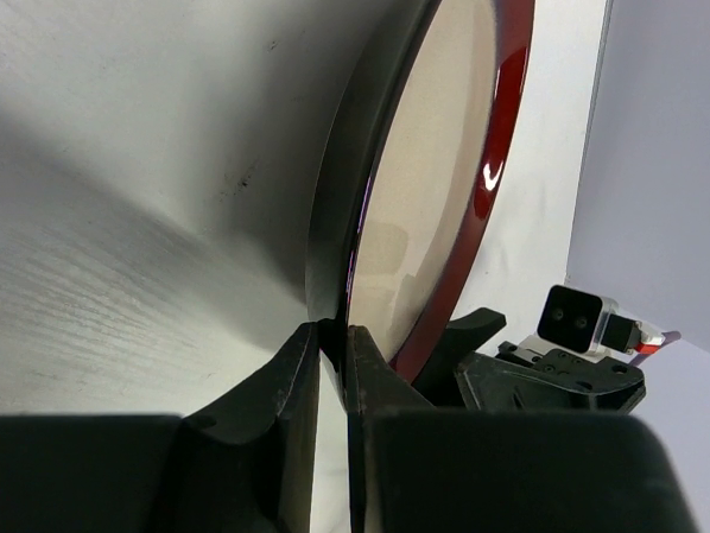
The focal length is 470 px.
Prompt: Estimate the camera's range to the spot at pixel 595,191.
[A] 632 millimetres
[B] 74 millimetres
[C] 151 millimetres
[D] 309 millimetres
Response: A

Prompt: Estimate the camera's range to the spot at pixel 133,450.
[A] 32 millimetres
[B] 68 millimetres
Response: A

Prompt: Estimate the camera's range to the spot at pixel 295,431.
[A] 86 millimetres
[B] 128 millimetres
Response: A

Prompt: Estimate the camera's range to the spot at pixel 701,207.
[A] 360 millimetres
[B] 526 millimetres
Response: B

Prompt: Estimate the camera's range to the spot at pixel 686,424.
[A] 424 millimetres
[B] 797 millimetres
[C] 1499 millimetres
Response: B

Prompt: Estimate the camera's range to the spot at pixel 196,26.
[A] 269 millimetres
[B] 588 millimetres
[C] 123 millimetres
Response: C

